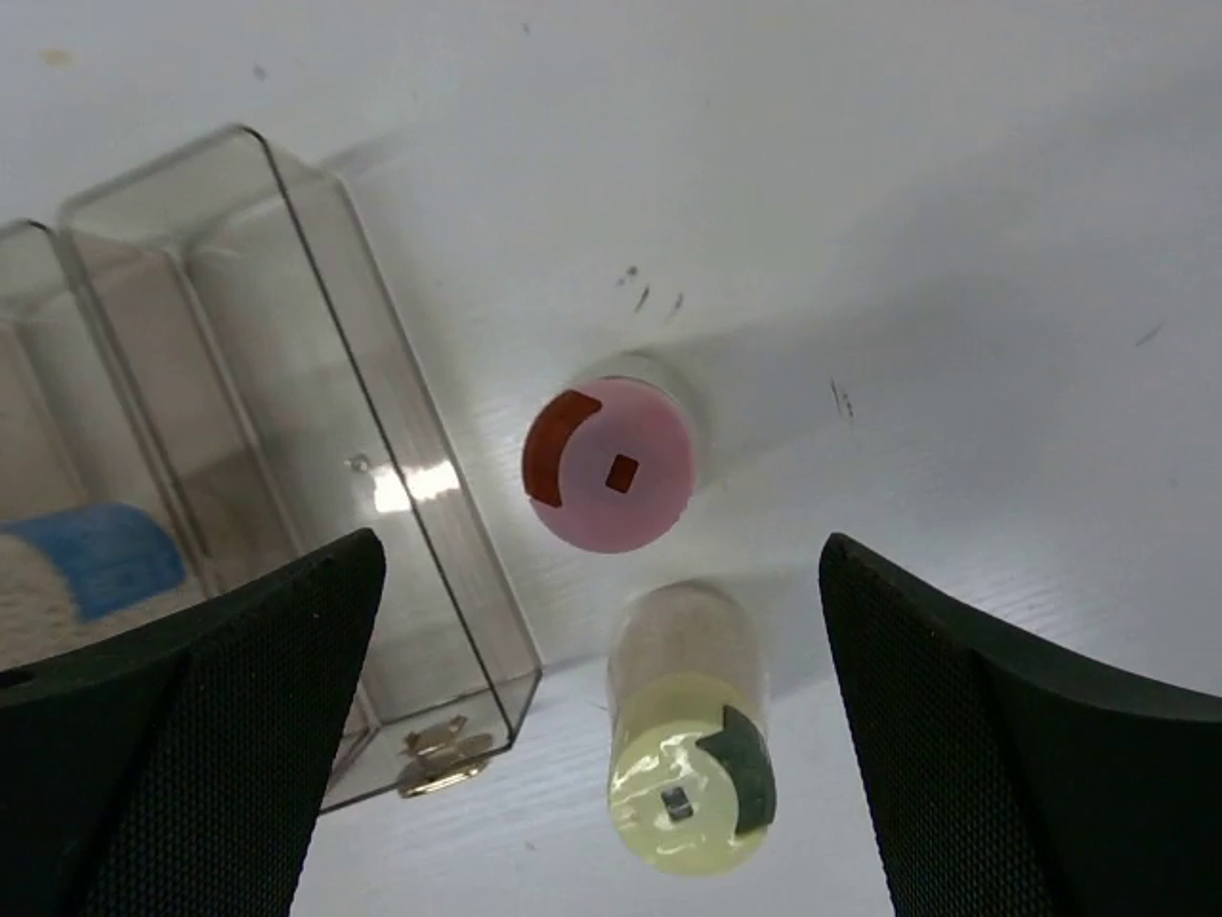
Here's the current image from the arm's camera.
By my estimate, the pink cap is 19.9 cm from the camera.
Width-wise, the pink cap comes in at 4.5 cm.
